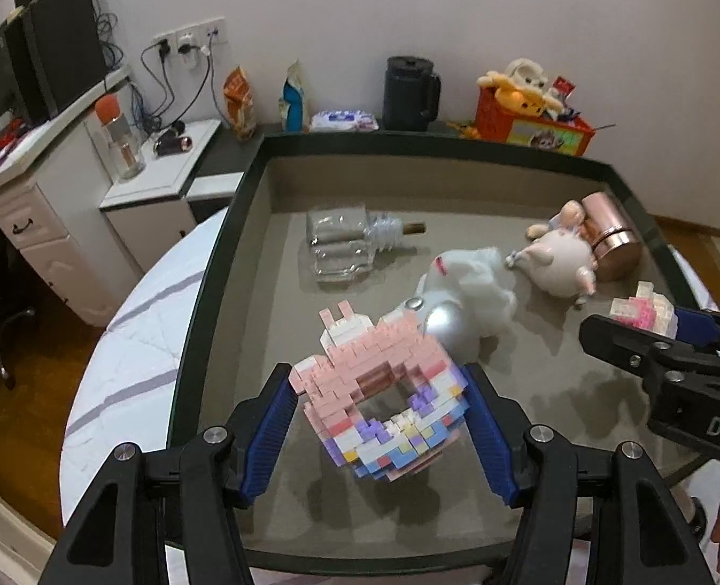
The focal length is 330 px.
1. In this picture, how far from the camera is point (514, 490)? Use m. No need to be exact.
About 0.06 m.
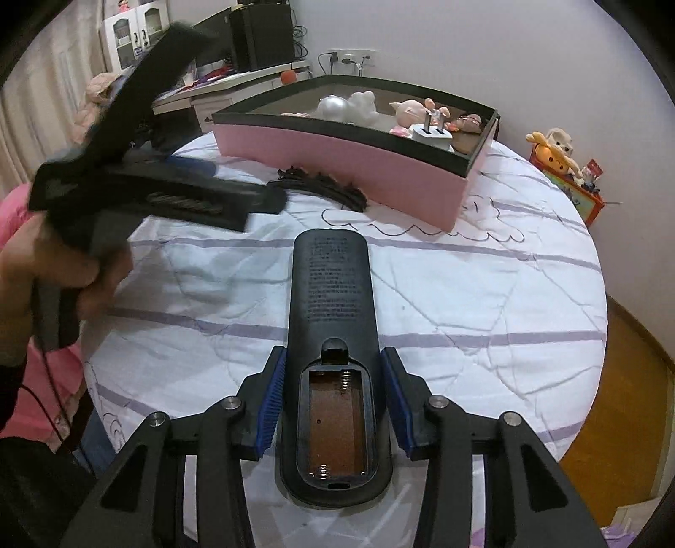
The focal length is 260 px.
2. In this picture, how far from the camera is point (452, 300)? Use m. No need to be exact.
About 0.14 m.
